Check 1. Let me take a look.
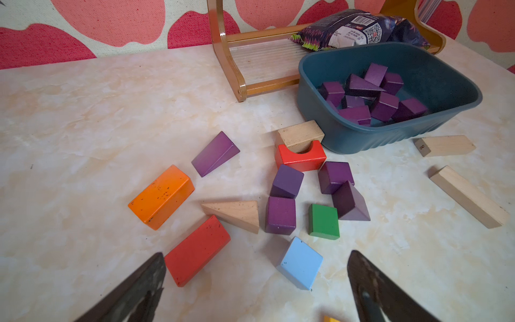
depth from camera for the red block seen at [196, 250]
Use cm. Approx. 17.7 cm.
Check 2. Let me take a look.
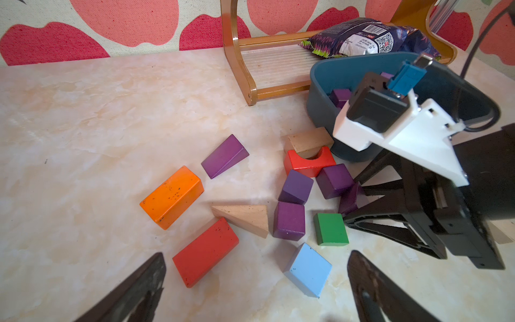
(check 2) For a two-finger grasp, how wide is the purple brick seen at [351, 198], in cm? Approx. 3.2 cm.
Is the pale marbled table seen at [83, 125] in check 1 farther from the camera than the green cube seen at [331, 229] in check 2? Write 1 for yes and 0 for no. 1
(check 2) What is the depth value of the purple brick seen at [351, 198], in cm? Approx. 20.2 cm.
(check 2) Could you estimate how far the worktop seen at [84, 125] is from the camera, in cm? Approx. 27.4 cm.
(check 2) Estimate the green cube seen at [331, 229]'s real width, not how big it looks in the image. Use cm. Approx. 3.2 cm.
